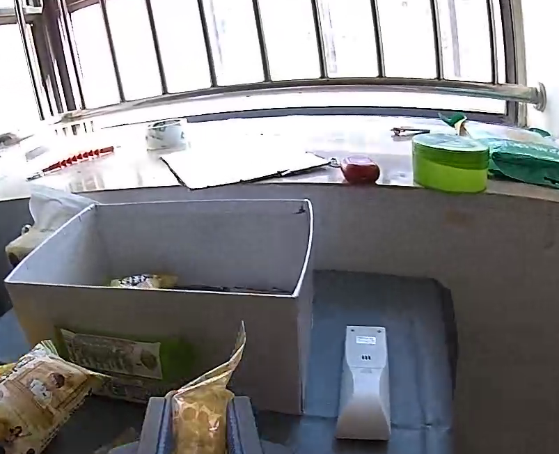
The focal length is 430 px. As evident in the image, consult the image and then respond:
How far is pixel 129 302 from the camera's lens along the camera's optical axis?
0.322 meters

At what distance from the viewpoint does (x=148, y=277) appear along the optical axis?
0.491m

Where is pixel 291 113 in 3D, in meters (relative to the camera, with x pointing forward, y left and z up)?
(1.063, -0.037, 0.286)

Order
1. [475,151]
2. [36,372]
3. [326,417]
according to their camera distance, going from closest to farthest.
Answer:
[36,372]
[326,417]
[475,151]

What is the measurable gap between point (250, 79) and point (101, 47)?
0.416 m

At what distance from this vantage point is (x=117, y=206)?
52.6 centimetres

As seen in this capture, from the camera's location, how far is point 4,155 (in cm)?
89.9

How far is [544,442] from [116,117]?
1225 millimetres

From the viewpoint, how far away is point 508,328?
545 mm

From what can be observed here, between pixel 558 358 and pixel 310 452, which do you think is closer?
pixel 310 452

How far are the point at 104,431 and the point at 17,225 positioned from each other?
0.506m

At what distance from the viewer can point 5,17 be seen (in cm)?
87.4

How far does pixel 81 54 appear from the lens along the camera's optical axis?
102.7 centimetres

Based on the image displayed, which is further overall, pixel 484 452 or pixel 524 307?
pixel 484 452

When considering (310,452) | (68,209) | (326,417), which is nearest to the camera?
(310,452)

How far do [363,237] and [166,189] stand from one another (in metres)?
0.275

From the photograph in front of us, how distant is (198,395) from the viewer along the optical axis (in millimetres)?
114

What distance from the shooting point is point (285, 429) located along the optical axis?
1.070ft

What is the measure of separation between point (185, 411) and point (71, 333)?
292mm

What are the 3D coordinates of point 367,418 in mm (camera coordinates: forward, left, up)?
(307, -74, -145)

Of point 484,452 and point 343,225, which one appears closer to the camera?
point 343,225

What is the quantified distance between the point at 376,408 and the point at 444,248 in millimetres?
281

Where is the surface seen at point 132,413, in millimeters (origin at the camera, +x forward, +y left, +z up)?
(343, 130, -168)
